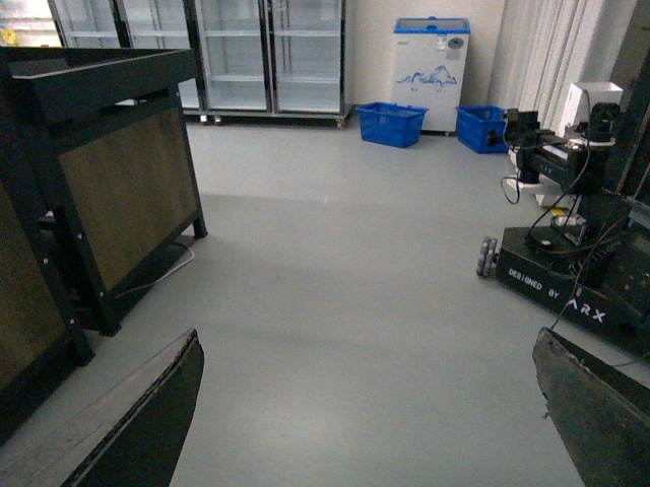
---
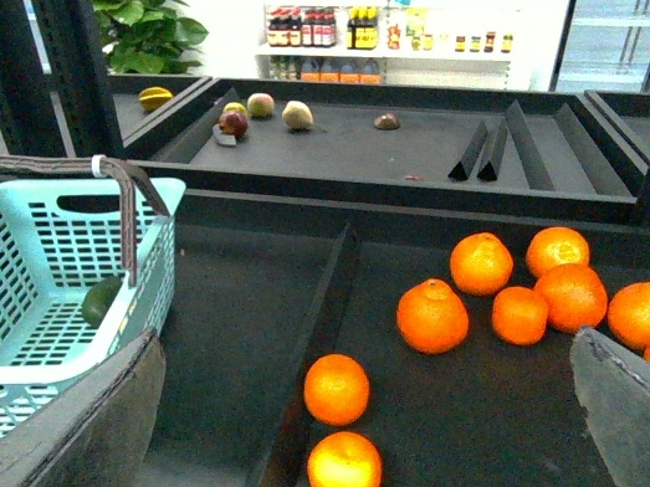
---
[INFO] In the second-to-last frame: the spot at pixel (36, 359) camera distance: 92.9 centimeters
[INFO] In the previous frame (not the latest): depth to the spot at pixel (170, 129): 136.5 centimeters
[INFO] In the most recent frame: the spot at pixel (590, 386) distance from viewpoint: 9.4 centimeters
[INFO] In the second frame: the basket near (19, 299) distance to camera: 72.2 centimeters
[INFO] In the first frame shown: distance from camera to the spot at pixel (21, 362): 88.8 centimeters
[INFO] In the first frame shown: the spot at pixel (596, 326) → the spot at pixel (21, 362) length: 140.6 centimeters
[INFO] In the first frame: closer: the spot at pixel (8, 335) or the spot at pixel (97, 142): the spot at pixel (8, 335)
